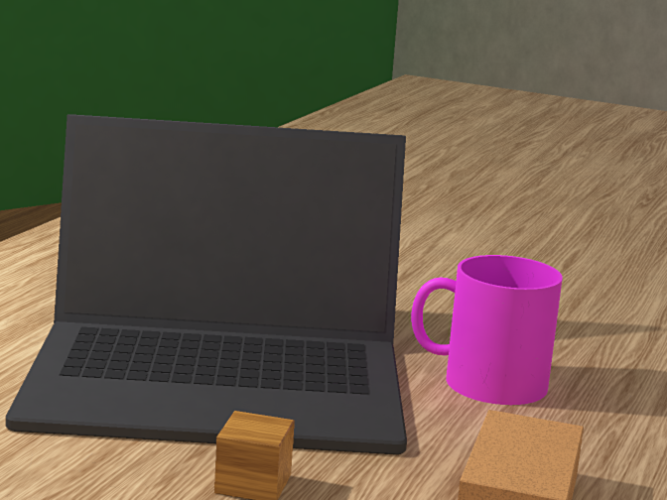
depth at the mug at (497, 327):
1.14 metres.
depth at pixel (23, 302):
1.31 metres.
depth at the block at (253, 456):
0.96 metres.
depth at the laptop at (222, 285):
1.24 metres.
depth at pixel (529, 161):
2.02 metres.
depth at pixel (102, 220):
1.24 metres.
